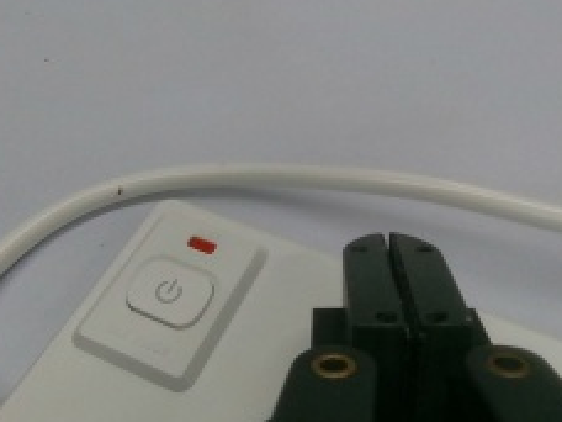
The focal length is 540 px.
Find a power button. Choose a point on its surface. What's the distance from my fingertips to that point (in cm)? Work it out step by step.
Where the fingertips would meet: at (376, 285), depth ≈ 11.4 cm
Power button: at (171, 289), depth ≈ 11.8 cm
Forward = object depth - fingertip depth = 11.8 - 11.4 = 0.4 cm
Right of the fingertips ≈ -4.5 cm
Down from the fingertips ≈ 0.1 cm
Total distance = sqrt(forward^2 + right^2 + down^2) = sqrt(0.4^2 + (-4.5)^2 + 0.1^2) = 4.5 cm
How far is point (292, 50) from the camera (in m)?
0.209
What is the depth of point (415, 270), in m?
0.092
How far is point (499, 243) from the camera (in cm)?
16.0
